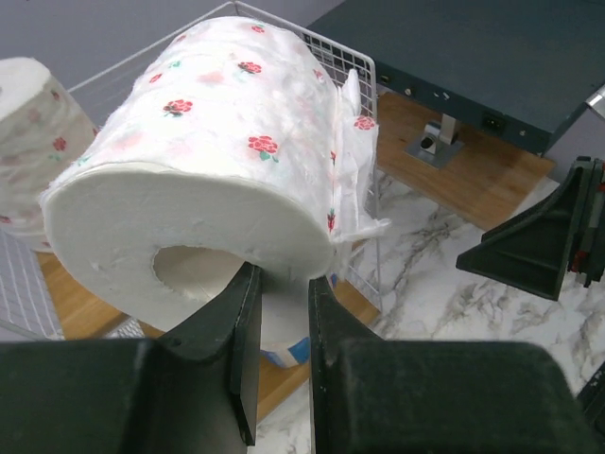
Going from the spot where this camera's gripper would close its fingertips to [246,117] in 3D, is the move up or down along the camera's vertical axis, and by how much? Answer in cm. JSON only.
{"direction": "up", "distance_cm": 5.6}

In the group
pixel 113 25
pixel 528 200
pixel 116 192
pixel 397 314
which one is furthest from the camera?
pixel 528 200

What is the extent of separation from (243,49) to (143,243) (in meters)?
0.087

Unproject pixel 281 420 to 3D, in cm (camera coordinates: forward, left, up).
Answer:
(59.3, 3.8, -30.4)

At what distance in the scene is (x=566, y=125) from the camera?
1.476 ft

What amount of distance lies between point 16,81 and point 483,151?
2.674 ft

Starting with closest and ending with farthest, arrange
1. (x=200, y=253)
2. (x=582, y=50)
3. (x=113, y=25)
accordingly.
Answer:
(x=200, y=253) → (x=582, y=50) → (x=113, y=25)

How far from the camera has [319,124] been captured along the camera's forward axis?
5.80 inches

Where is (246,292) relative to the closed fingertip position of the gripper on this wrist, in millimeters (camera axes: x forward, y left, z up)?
(-37, 11, 0)

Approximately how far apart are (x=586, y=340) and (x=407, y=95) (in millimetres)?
476

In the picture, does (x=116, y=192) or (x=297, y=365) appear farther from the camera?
(x=297, y=365)

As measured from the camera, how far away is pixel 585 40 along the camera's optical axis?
0.500 meters

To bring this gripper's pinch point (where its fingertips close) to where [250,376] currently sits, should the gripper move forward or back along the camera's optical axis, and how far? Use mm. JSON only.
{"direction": "back", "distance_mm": 46}

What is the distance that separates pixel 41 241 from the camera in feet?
0.977

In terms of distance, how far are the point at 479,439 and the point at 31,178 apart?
0.310m

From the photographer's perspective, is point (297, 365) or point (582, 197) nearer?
point (582, 197)

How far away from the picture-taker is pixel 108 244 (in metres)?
0.126

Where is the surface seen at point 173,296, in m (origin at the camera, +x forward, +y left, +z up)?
(0.151, 0.054, -0.027)

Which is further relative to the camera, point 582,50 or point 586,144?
point 586,144

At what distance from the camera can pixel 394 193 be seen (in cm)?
80.7

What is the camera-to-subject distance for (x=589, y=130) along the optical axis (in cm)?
66.9

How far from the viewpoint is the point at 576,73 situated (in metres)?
0.469

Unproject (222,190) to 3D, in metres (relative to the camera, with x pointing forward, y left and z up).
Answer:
(0.104, 0.023, 0.011)

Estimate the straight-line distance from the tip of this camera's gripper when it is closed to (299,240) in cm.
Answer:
3.5

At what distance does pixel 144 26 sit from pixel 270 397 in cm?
61.5

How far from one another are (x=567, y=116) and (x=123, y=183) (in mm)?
505

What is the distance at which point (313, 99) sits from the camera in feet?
0.502
